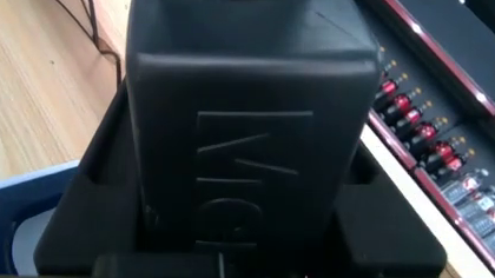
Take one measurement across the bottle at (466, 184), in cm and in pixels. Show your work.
Actual span ≈ 21.4 cm
Edge pixels: (446, 198), (486, 171)
Span in the image = sqrt((486 - 446)^2 + (198 - 171)^2) = 48 px
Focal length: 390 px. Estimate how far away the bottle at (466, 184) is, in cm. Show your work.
Distance = focal length * actual span / span in the image = 390 * 21.4 / 48 = 173.9 cm
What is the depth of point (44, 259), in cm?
6.5
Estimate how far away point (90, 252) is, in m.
0.066
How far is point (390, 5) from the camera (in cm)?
190.2
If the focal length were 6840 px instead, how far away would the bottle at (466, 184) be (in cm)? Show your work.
Distance = focal length * actual span / span in the image = 6840 * 21.4 / 48 = 3049.5 cm
